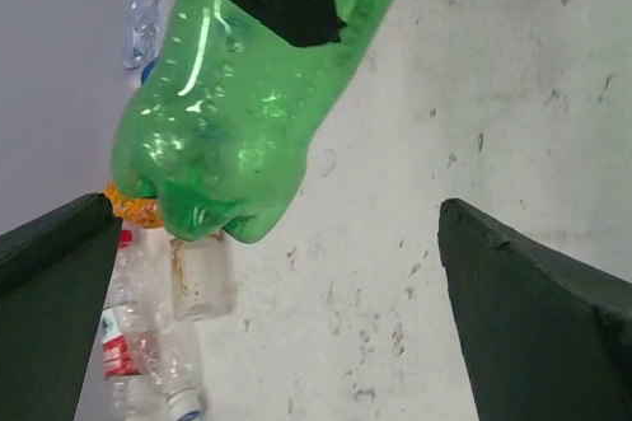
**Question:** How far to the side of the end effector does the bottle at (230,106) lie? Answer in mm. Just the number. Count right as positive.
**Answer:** -13

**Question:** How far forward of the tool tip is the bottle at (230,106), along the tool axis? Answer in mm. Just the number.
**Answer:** 27

